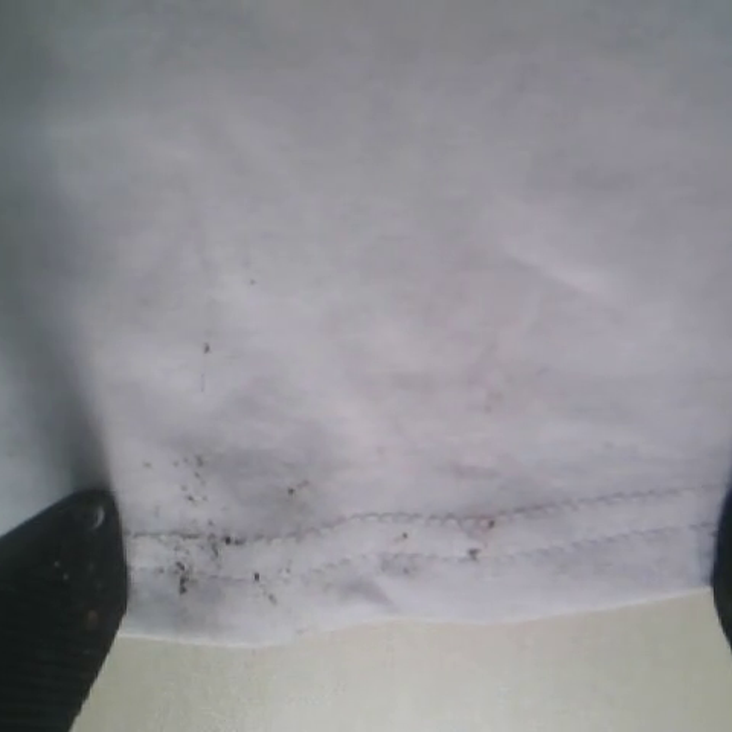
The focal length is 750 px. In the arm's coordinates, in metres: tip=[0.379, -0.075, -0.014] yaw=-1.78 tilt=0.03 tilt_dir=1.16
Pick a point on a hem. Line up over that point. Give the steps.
Hem: at (421, 551)
Spot straight below the gripper: (427, 547)
Error right in the image ≈ -0.001 m
Error up in the image ≈ 0.001 m
Image right, in the arm's axes = (cos(yaw), sin(yaw)) = (cos(-1.78), sin(-1.78)) = (-0.208, -0.978)
Image up, in the arm's axes = (-sin(yaw), cos(yaw)) = (0.978, -0.208)
Move = error right · image right + error up · image up = -0.001 · (-0.208, -0.978) + 0.001 · (0.978, -0.208) = (0.001, 0.001) m
Goal = tip + move = (0.379, -0.075) + (0.001, 0.001) = (0.380, -0.074) m
Length of the move = √(0.001² + 0.001²) = 0.001 m
Already lined up (within 0.02 m)? 0.001 < 0.02, so yes
